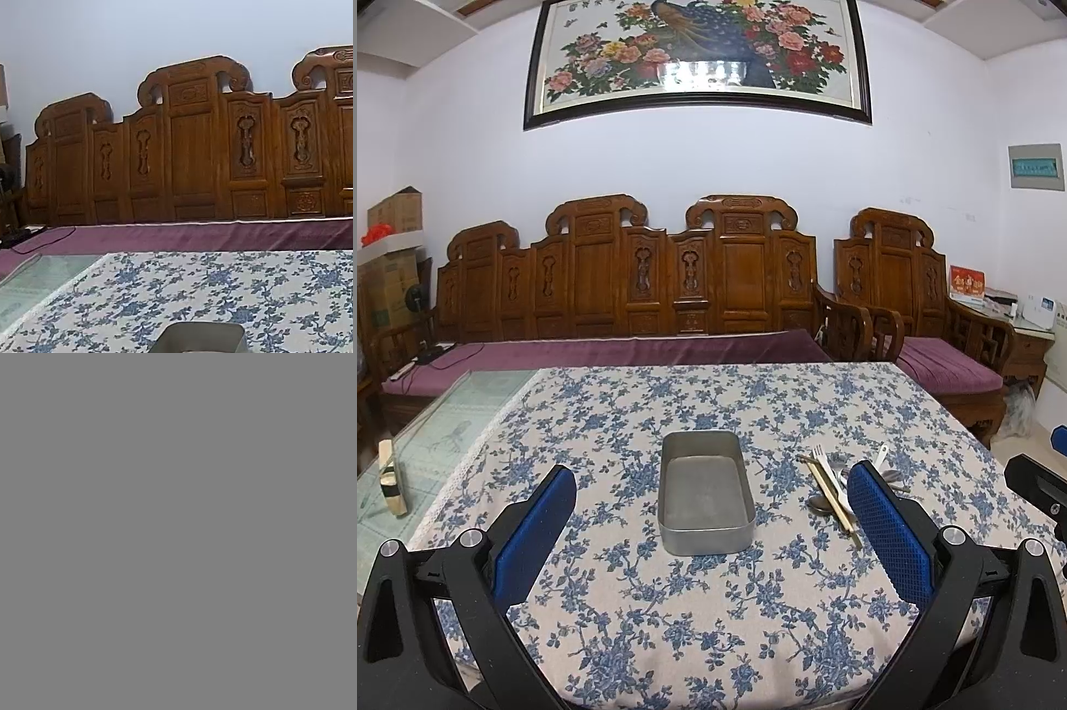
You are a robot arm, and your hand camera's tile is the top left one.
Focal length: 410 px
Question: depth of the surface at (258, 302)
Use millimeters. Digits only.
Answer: 685

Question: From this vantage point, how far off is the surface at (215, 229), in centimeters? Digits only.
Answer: 149.5

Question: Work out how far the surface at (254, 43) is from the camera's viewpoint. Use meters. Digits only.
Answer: 1.605

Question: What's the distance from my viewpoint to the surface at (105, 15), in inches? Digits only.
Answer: 75.5

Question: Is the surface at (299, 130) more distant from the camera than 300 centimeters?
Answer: No.

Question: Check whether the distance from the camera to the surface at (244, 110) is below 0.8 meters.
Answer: No.

